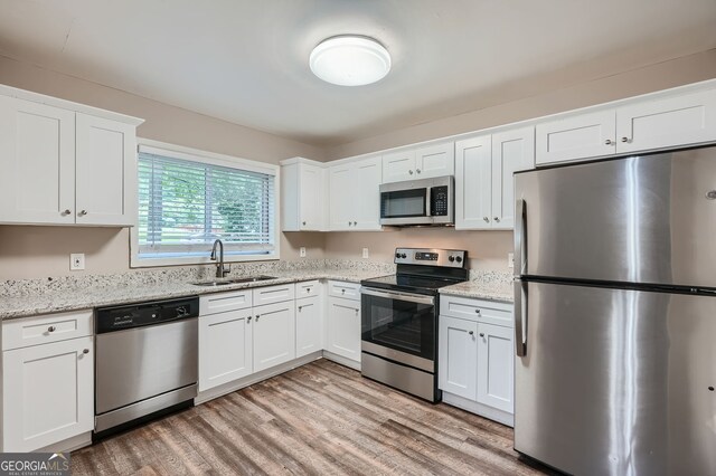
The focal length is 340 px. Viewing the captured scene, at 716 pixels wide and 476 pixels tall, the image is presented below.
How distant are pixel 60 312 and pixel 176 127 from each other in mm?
1798

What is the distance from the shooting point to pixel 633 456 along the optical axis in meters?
1.64

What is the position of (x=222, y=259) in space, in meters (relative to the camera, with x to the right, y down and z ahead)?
(-1.28, 0.21, 3.20)

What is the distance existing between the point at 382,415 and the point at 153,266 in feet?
7.35

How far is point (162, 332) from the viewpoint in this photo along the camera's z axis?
94.0 inches

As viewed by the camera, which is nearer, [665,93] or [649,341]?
[649,341]

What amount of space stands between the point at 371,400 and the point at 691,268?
2194 millimetres

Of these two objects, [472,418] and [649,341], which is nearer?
[649,341]

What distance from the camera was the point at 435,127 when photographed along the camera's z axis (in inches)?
135

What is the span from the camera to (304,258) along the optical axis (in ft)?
13.9

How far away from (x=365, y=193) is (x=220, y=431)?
2.44m

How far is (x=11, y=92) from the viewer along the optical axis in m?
1.98

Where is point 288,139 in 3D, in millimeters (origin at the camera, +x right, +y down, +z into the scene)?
(-833, -1180, 4039)

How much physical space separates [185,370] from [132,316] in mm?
587

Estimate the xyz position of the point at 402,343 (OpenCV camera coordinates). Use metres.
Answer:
(0.38, 0.90, 2.89)

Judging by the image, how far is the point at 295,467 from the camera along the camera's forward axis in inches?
76.4

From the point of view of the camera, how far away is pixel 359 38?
1903 millimetres

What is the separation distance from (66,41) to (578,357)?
3.44 m

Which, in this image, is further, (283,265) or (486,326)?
(283,265)

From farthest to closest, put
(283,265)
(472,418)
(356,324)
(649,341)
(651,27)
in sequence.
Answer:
(283,265) > (356,324) > (472,418) > (651,27) > (649,341)

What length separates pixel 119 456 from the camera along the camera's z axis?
202 cm

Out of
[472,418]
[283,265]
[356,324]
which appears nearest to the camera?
[472,418]

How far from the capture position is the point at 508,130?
260 cm
